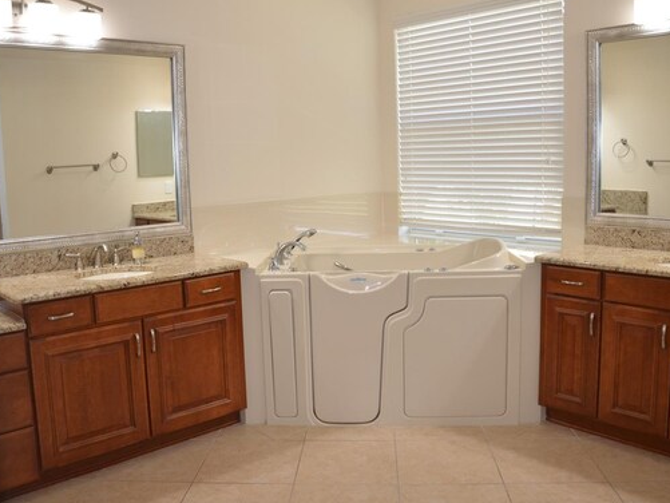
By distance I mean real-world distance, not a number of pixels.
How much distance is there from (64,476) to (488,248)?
242 cm

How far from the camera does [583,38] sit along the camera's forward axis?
3481mm

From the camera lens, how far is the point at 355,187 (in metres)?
4.49

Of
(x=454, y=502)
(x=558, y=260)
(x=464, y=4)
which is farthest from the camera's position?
(x=464, y=4)

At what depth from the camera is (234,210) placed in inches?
151

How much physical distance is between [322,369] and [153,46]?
1807 mm

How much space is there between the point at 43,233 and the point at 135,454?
1.07 metres

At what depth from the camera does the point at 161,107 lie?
11.4 feet

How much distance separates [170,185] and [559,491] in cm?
231

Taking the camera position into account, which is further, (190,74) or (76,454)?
(190,74)

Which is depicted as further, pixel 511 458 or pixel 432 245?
pixel 432 245

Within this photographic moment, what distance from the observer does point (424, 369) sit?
3.31 meters

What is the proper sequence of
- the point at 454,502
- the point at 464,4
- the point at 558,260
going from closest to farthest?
the point at 454,502
the point at 558,260
the point at 464,4

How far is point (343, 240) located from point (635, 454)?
2.11 metres

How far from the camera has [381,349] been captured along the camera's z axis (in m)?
3.30

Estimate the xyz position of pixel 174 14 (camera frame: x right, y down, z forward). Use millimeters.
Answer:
(-823, -1218, 3523)

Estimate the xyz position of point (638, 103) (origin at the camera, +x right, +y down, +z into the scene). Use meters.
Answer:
(1.47, -0.71, 3.30)

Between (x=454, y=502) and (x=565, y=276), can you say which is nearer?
(x=454, y=502)

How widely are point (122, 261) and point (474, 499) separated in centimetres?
195

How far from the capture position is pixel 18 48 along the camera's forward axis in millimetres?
3008

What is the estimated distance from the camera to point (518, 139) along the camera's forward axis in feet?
12.9

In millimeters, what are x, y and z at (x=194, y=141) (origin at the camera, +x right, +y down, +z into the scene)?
(-743, -584, 3644)

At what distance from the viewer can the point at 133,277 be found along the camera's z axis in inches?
116
